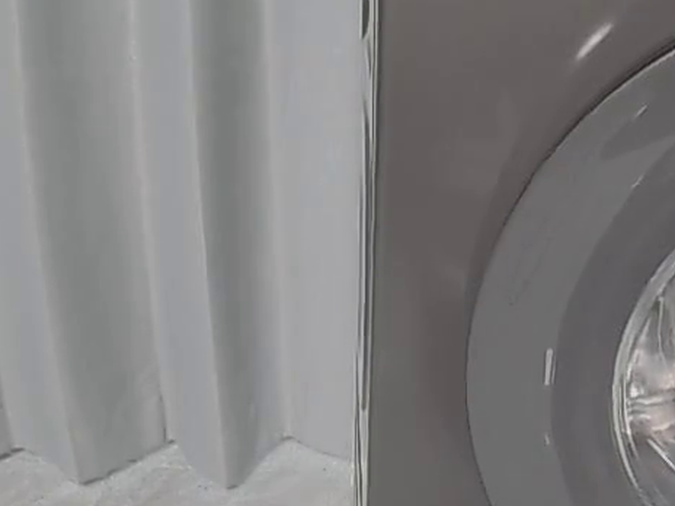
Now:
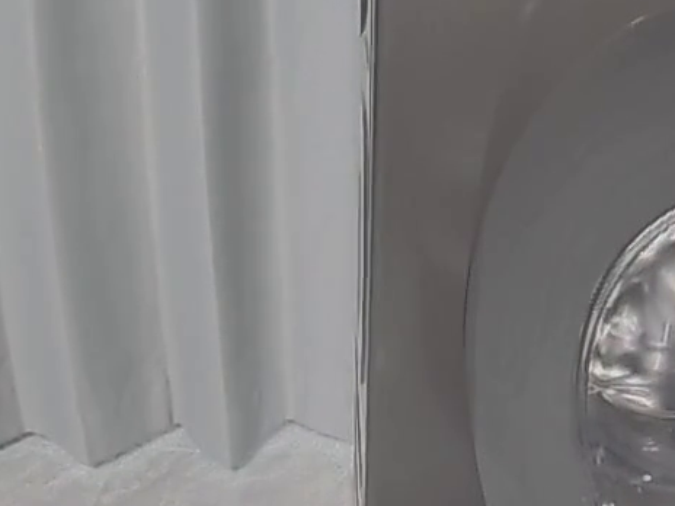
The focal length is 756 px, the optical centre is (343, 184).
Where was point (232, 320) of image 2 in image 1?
[227, 334]
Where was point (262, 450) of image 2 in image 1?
[259, 467]
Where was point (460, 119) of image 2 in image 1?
[470, 133]
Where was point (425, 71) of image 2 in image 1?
[432, 81]
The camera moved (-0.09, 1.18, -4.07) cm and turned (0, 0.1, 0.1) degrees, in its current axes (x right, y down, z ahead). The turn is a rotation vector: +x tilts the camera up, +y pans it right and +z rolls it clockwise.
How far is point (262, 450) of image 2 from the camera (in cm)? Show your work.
Match in image 1: (259, 467)
Lens distortion: too large to triangulate
Estimated depth ≈ 110.7 cm
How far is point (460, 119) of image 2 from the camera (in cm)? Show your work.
Match in image 1: (470, 133)
Lens distortion: small
With the camera's turn undone = (470, 133) rotated by (0, -0.1, -0.1) degrees = (469, 133)
Shift in y = 133 − 119 = 14 px
Pixels from centre = 133 − 184 = -51 px
Depth = (focal length × move down − pixels from centre × move ahead) ÷ shift = (756 × 1.18 − (-51) × (-4.07)) ÷ 14 = (892.08 − 207.57) ÷ 14 = 684.51 ÷ 14 = 48.9 cm
